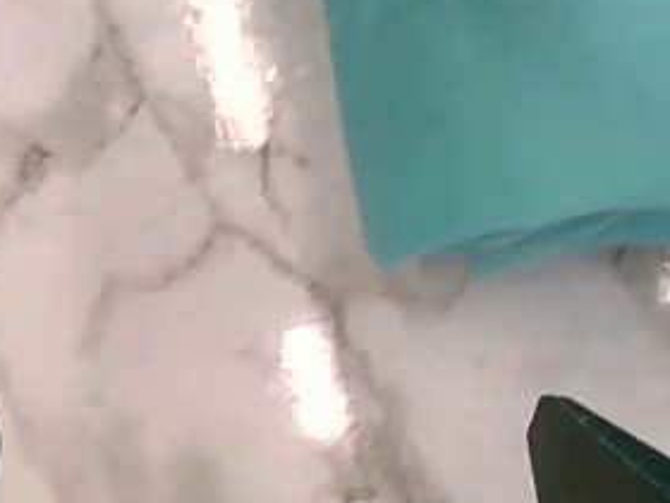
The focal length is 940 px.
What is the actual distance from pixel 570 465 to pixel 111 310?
0.163 metres

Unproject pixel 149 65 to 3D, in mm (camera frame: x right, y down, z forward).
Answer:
(-50, -50, 255)

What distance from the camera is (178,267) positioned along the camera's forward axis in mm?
257

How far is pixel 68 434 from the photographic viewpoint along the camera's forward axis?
10.60 inches

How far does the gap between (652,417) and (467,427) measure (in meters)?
0.045

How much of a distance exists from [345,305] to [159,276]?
5.3 cm

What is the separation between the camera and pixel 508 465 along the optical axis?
0.781 feet

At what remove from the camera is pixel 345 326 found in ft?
0.807

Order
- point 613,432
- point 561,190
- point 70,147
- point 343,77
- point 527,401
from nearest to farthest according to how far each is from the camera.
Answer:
point 613,432
point 561,190
point 343,77
point 527,401
point 70,147

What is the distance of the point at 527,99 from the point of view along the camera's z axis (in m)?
0.187

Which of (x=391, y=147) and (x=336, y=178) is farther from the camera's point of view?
(x=336, y=178)

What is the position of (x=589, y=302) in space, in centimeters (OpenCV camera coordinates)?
(6.2, 1.3, 23.0)

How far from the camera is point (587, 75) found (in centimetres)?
18.3

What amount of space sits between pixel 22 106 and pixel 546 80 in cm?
15.2

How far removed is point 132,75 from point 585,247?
0.418 feet

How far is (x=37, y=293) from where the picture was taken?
0.268 meters

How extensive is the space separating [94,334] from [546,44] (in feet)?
0.491

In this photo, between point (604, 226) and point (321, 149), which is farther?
point (321, 149)

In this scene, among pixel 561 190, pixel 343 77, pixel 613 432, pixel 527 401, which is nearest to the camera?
pixel 613 432

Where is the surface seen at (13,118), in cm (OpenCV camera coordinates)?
(-9.2, -3.8, 26.6)

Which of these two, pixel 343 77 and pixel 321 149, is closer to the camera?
pixel 343 77

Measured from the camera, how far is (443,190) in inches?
7.81

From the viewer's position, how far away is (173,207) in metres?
0.256
